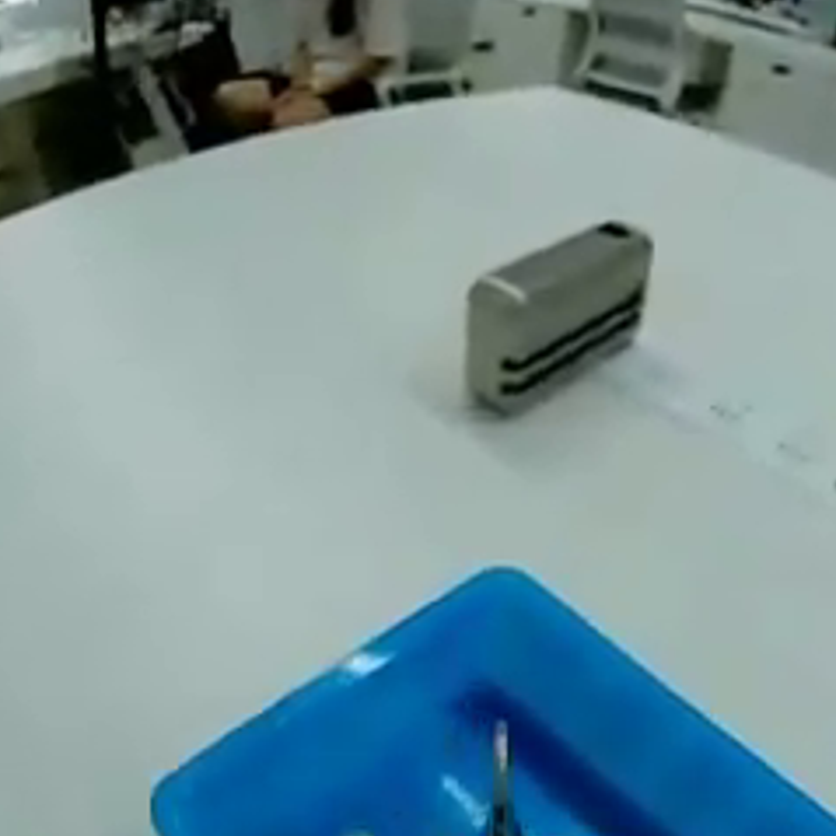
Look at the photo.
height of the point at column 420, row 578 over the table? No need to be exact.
0 millimeters

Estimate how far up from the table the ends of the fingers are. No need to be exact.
79 millimeters

